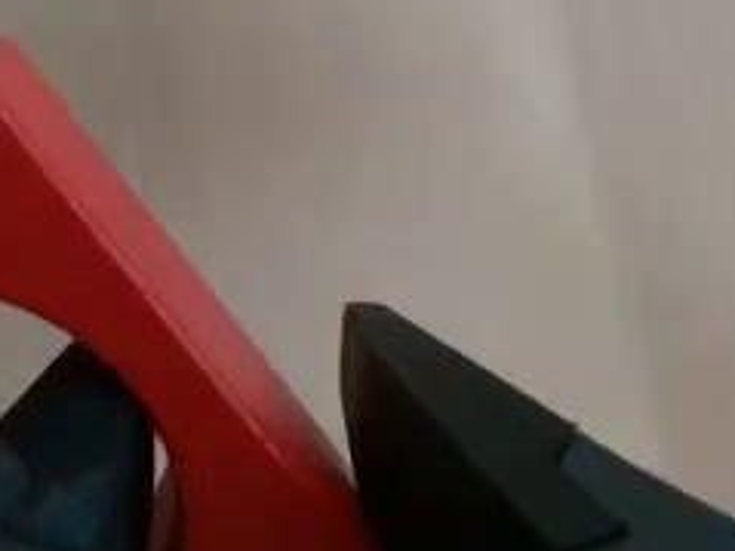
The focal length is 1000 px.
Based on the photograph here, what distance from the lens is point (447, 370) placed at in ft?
0.289

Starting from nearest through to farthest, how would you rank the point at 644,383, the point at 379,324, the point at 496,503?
the point at 496,503
the point at 379,324
the point at 644,383

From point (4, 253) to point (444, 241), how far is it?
0.328 ft

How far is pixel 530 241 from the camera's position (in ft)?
0.561

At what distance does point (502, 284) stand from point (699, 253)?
0.107ft

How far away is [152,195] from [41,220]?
8.0cm

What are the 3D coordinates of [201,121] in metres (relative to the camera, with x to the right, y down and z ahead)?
(-0.026, -0.024, 0.152)

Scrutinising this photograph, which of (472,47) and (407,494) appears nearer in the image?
(407,494)

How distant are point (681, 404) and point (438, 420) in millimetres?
119

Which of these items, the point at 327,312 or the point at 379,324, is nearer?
the point at 379,324

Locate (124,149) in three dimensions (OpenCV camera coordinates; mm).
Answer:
(-38, -20, 151)

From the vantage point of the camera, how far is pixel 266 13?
0.485 ft

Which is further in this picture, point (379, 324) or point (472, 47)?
point (472, 47)

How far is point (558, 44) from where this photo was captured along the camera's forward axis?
0.159 metres

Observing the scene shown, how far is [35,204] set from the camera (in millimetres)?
76

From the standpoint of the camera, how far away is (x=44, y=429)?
7.1cm

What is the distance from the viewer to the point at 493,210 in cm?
16.8

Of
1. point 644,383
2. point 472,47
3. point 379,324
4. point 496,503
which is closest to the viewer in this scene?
point 496,503

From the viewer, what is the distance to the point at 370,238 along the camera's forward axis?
0.165 meters

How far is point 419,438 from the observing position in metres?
0.084

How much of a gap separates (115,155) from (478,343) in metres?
0.069

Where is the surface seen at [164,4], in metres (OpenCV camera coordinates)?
(-0.030, -0.040, 0.144)

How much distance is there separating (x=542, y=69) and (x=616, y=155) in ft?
0.063
